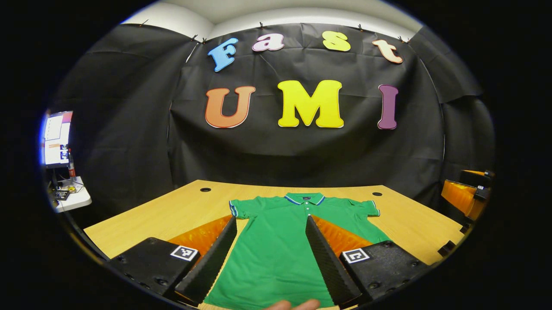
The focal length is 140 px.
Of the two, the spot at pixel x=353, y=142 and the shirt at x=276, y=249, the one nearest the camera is the shirt at x=276, y=249.
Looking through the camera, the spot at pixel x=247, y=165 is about 0.77 m away.
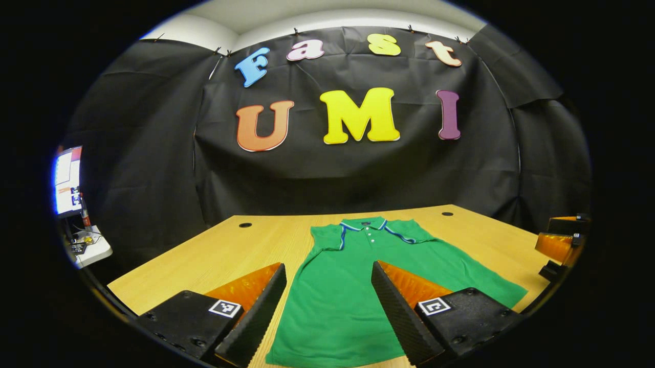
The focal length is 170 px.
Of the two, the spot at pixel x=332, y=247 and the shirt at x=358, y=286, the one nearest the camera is the shirt at x=358, y=286.
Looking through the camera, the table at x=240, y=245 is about 0.43 m away.
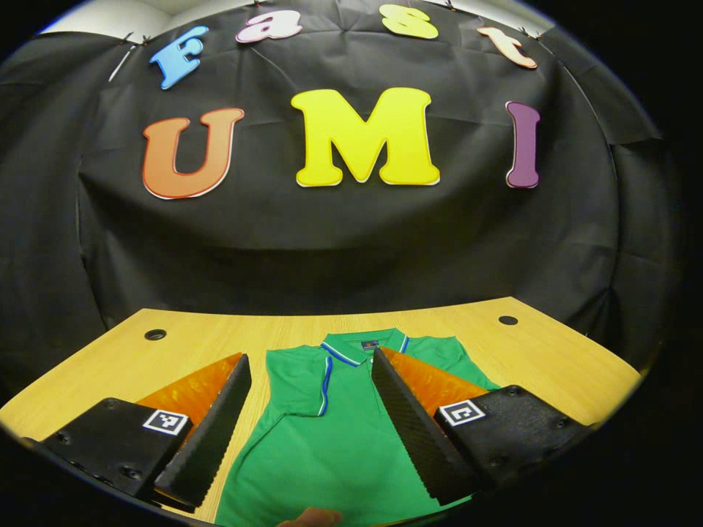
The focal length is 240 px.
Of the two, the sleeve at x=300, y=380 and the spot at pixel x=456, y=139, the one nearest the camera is the sleeve at x=300, y=380.
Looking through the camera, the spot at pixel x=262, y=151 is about 0.48 m away.
